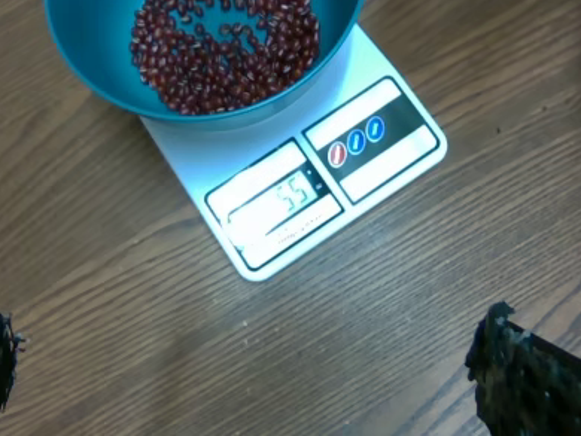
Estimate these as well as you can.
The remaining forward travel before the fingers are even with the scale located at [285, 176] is 20 cm.
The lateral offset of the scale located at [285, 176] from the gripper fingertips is 2 cm right.
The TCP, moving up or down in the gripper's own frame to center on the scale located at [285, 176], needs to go 6 cm down.
